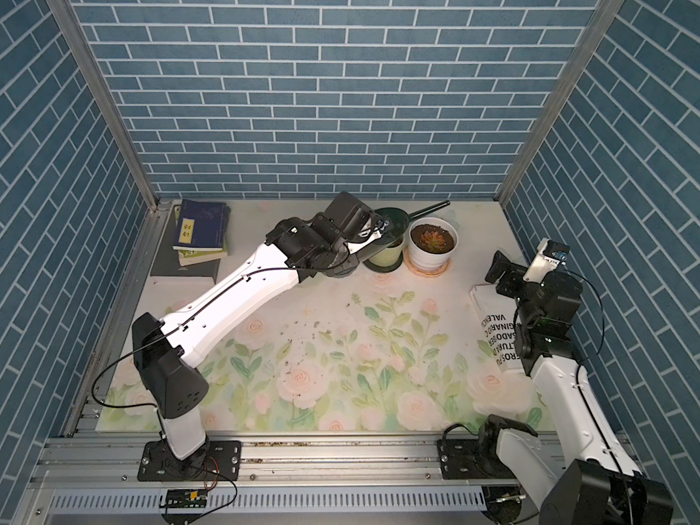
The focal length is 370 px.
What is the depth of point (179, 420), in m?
0.544
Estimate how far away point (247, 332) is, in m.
0.937
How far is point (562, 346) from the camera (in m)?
0.593
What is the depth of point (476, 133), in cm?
107.2
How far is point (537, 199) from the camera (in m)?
1.087
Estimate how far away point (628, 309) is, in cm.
77.3
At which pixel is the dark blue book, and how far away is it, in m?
(194, 214), 1.087 m
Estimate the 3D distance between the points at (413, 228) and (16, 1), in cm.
100.1
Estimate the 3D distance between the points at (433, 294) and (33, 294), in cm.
93.9
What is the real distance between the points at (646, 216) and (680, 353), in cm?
26.0
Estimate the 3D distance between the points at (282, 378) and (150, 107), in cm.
79.7
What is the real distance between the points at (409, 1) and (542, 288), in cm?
65.8
